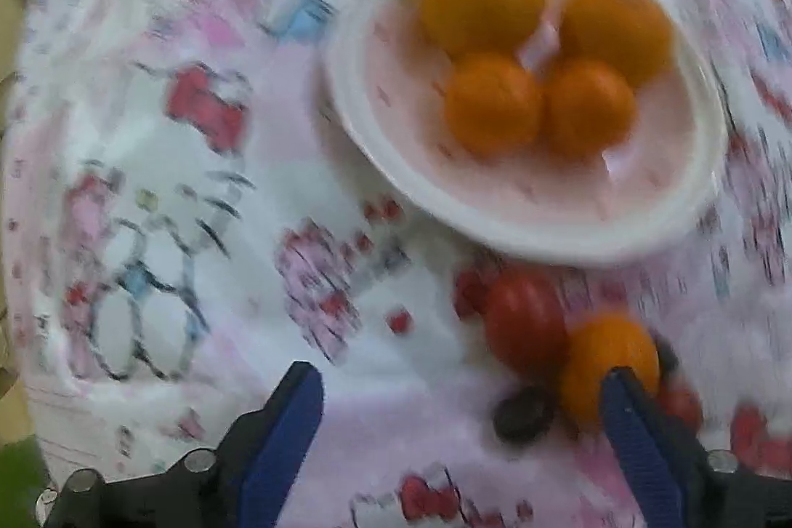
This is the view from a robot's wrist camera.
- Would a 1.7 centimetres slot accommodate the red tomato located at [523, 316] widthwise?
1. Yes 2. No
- 2
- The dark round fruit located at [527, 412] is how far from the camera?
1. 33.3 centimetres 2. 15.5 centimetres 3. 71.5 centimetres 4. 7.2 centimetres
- 2
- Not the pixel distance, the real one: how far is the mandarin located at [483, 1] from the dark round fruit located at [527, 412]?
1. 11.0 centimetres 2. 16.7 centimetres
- 2
